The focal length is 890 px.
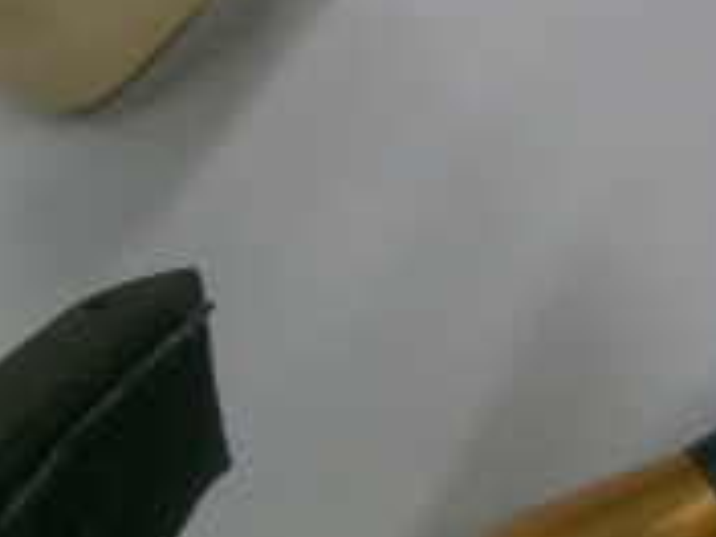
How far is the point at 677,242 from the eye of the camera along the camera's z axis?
0.18 meters

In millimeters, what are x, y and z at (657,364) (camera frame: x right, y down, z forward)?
(59, 19, 168)

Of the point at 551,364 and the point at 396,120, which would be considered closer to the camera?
the point at 551,364

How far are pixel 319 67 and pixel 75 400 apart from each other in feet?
0.49

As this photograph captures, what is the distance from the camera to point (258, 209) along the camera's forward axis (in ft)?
0.65

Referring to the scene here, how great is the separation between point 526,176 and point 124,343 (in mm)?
124

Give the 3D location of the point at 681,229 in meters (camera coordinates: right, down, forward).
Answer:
(0.068, -0.008, 0.177)

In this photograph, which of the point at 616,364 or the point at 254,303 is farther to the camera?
the point at 254,303

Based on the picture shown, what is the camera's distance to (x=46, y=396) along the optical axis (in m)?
0.07

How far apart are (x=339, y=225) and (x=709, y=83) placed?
8.9 cm

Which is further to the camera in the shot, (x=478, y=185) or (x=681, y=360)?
(x=478, y=185)

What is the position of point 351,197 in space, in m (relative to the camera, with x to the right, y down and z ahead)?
(-0.001, -0.016, 0.196)

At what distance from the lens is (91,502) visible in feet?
0.25

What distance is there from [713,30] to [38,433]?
17.6 cm

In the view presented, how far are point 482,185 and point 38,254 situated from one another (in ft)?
0.32

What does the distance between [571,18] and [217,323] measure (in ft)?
0.35

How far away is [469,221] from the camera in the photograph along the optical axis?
0.19 metres

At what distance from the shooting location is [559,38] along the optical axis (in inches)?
7.90

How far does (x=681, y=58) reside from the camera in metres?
0.19

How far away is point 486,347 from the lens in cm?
17.7

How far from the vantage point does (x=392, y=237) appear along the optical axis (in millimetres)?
190
